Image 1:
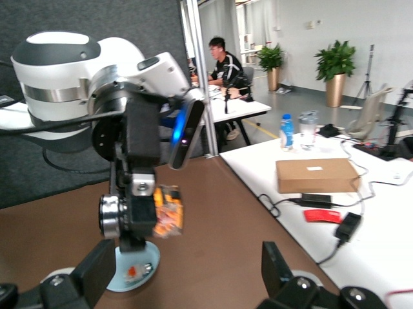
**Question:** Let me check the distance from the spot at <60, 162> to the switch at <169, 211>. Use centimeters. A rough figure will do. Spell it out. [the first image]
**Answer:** One hundred twenty centimetres

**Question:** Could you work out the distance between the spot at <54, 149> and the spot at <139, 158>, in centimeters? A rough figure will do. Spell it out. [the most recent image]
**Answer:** Twenty centimetres

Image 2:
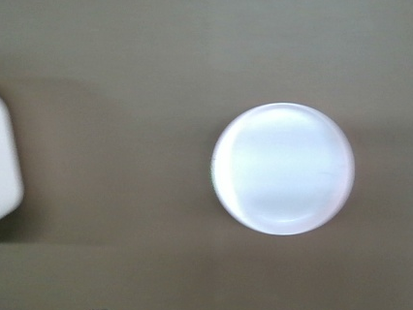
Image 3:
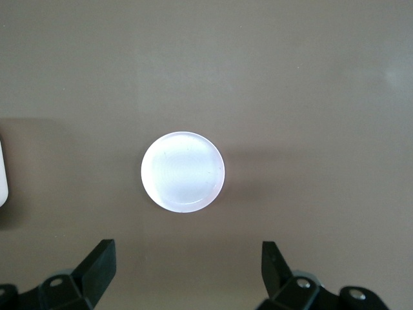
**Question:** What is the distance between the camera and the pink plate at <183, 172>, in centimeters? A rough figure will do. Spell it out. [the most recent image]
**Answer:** Fifty-seven centimetres

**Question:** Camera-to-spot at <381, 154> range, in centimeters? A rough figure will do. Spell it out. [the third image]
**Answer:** Fifty-eight centimetres

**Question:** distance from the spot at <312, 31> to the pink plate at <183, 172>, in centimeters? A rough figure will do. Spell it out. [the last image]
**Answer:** Forty-one centimetres

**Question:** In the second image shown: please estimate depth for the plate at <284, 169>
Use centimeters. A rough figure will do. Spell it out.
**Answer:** Fifty-one centimetres

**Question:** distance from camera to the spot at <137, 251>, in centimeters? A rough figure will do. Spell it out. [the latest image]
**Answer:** Sixty centimetres

